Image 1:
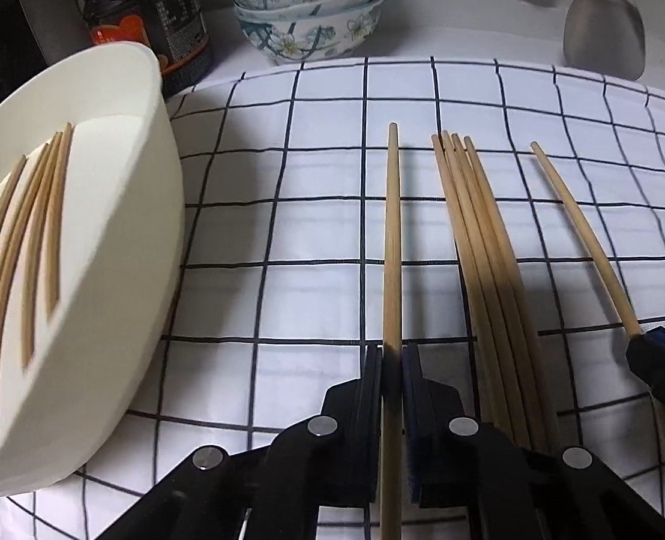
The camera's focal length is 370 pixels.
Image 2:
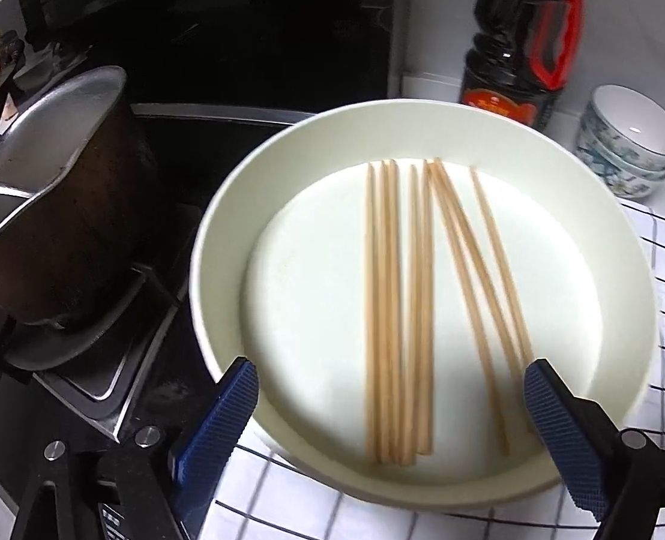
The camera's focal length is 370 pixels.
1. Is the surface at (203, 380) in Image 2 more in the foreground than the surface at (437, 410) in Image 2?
no
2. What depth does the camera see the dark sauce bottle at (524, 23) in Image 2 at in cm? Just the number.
21.8
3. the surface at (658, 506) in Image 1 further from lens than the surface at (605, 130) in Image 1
no
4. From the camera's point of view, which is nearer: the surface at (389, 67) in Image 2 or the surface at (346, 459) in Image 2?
surface at (346, 459) in Image 2
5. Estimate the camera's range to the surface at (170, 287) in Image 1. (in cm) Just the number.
15.9
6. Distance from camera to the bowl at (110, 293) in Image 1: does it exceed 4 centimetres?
yes
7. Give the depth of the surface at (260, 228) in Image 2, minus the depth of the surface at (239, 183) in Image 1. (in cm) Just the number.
6.8
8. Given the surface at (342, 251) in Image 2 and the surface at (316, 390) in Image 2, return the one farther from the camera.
surface at (342, 251) in Image 2
